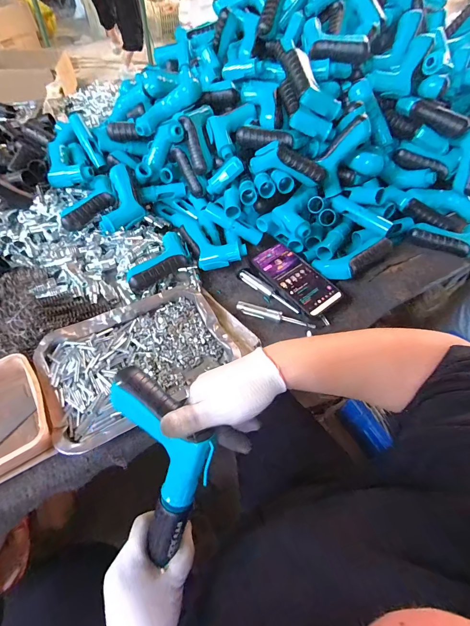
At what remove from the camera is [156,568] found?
30.2cm

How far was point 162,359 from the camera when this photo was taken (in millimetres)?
462

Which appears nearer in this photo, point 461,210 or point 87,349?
point 87,349

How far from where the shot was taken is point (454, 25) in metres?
0.809

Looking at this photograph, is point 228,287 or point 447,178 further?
point 447,178

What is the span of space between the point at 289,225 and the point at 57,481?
0.512 meters

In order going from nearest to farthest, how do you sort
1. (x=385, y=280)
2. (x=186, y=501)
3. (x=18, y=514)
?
(x=186, y=501) < (x=18, y=514) < (x=385, y=280)

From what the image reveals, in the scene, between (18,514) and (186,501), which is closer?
(186,501)

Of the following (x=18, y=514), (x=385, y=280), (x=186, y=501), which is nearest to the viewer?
(x=186, y=501)

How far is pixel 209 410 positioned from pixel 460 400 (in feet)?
0.694

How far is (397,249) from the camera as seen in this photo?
59.5 cm

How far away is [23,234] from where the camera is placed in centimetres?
58.9

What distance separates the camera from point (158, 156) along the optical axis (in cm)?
64.5

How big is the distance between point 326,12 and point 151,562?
1.002 meters

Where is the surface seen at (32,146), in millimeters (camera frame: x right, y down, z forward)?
(-433, -357, 664)

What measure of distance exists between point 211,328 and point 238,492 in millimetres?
274

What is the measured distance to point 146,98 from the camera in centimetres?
67.0

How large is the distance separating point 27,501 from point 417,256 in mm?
710

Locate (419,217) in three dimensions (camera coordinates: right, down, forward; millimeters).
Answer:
(359, -185, 601)

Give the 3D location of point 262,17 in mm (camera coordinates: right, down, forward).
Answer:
(59, -630, 659)

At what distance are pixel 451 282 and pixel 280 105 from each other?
0.591 metres

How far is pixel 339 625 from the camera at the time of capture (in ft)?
1.339

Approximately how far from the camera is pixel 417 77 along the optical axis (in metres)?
0.627
